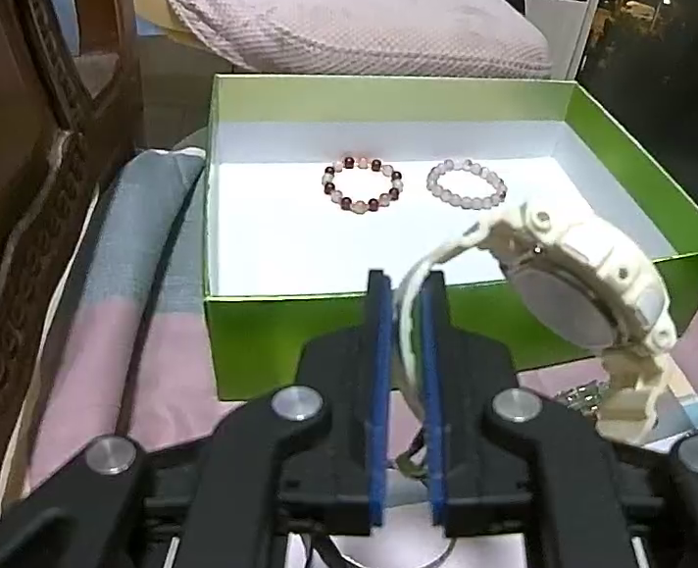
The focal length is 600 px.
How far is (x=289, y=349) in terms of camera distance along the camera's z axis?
265mm

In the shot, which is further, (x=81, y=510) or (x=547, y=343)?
(x=547, y=343)

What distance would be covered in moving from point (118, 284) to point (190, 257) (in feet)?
0.234

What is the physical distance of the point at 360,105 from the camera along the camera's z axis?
1.337 feet

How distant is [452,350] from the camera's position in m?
0.096

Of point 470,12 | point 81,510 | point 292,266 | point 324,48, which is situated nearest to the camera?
point 81,510

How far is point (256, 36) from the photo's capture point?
0.450 m

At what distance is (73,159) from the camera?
26.1 centimetres

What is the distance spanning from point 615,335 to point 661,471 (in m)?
0.052

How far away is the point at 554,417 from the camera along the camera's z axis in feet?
0.249

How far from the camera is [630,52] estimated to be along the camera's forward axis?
1.134 metres

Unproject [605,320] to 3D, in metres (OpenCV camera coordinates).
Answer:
(0.051, 0.009, 0.115)

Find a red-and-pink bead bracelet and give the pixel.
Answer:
(363, 185)

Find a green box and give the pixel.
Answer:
(296, 334)

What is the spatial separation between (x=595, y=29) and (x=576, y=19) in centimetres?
7.2

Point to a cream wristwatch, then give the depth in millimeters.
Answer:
[582, 284], 113 millimeters

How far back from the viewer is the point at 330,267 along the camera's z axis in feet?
1.193

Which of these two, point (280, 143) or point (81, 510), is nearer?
point (81, 510)

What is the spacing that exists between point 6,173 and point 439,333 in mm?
186

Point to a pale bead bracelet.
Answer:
(468, 185)

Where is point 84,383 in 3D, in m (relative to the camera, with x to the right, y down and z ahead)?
(-0.112, 0.047, 0.239)
